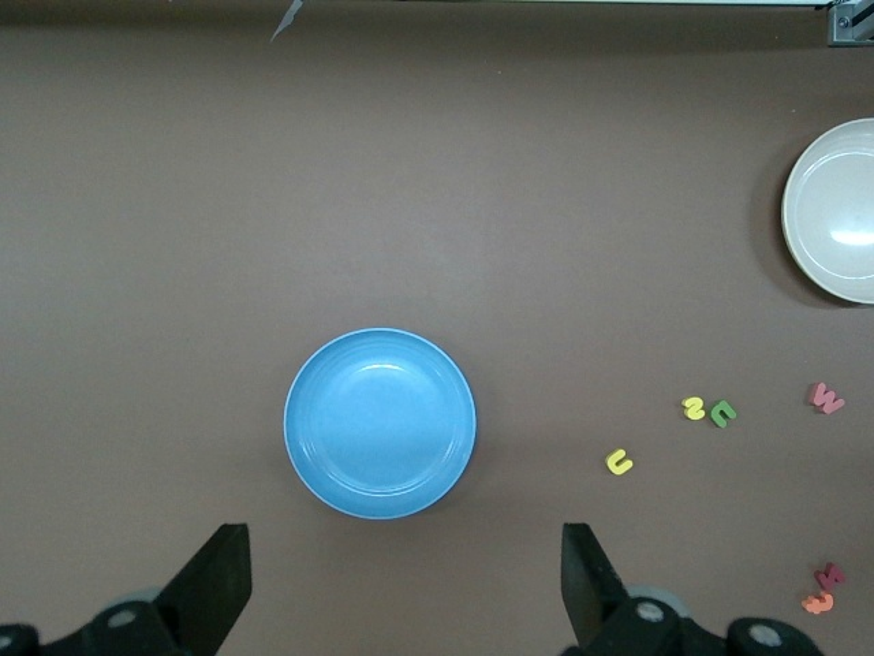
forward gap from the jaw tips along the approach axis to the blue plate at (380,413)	39.3 centimeters
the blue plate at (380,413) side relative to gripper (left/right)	Left
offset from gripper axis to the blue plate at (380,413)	5.5 centimeters to the left / 5.6 centimeters down
